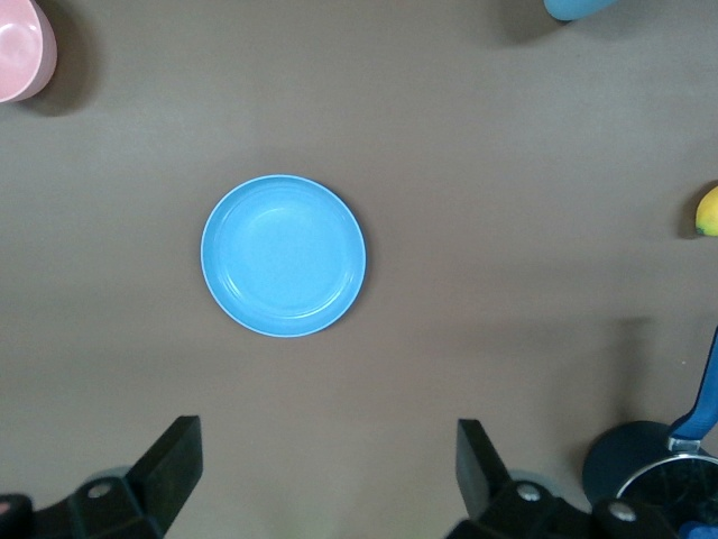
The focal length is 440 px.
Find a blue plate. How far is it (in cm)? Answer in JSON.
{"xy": [283, 244], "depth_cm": 53.9}
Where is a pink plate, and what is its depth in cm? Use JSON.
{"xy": [28, 49], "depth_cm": 49.5}
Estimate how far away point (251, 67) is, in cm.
50.2
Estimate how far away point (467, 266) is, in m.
0.545
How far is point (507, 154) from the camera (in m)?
0.516
